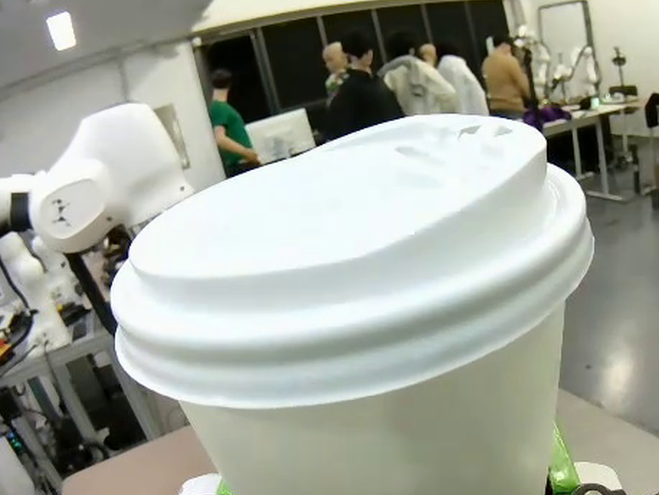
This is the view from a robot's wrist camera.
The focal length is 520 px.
If you measured straight from the point at (43, 320) to the point at (274, 130) with a ruler, what would you get in m?

3.20 m

If you measured straight from the point at (577, 369) to the point at (632, 318) with a ruler, what would you get in m?

0.54 m

If you measured straight from the point at (61, 407) to the point at (66, 228) with a ruler, what would you get in m?

2.19 m

